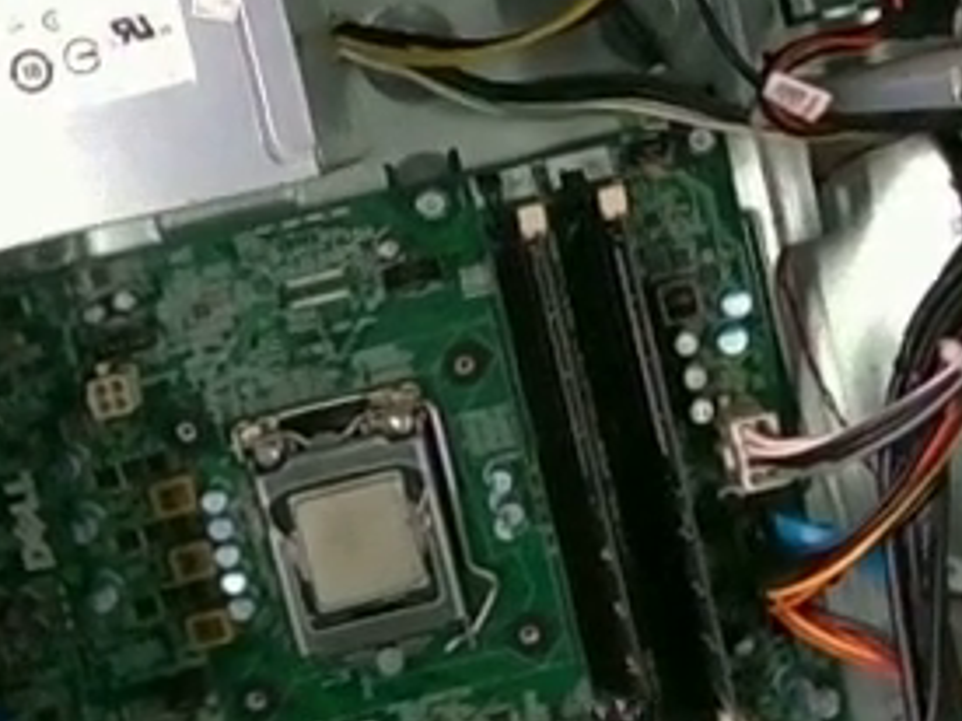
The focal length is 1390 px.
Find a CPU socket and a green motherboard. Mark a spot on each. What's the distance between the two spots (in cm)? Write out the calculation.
CPU socket: pixel (355, 470), depth ≈ 36.3 cm
Green motherboard: pixel (260, 484), depth ≈ 36.2 cm
Gap across the image ≈ 2.5 cm
Depth gap = 36.3 - 36.2 = 0.1 cm
Distance = √(gap across the image² + depth gap²) = √(2.5² + 0.1²) = 2.5 cm
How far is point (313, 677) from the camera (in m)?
0.373
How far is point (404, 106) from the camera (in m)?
0.373
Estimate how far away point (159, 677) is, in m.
0.370
